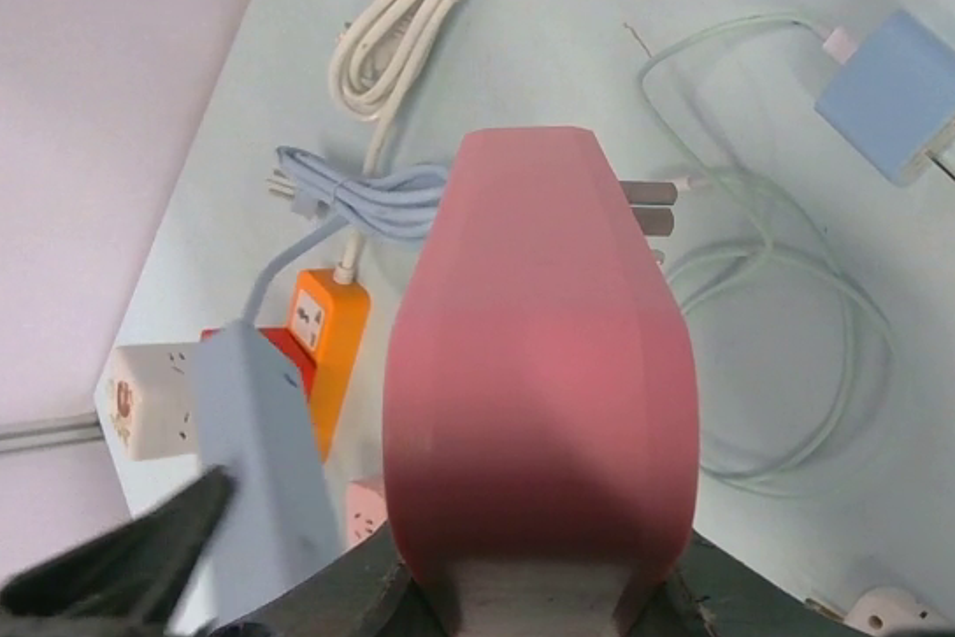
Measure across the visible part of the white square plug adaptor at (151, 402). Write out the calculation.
Real size ≈ 7.1 cm
Opposite edges: (151, 344), (151, 458)
Size in the image = 458 − 344 = 114 px
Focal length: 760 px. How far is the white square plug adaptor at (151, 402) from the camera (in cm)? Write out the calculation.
Depth = focal length × real size / size in the image = 760 × 7.1 / 114 = 47.3 cm
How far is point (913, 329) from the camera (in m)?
0.29
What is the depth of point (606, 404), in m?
0.08
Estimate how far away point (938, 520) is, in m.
0.29
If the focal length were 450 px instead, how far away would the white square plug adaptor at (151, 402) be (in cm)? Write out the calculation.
Depth = focal length × real size / size in the image = 450 × 7.1 / 114 = 28.0 cm
